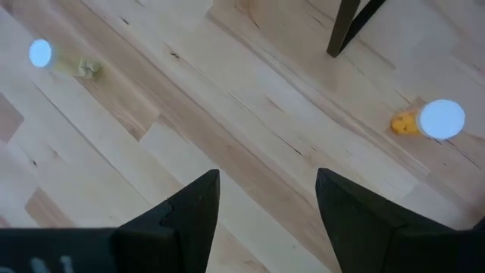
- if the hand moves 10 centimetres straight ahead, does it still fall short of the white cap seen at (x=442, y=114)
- no
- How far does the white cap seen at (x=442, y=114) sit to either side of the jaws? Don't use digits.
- twelve centimetres right
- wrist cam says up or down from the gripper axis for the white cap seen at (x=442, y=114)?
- up
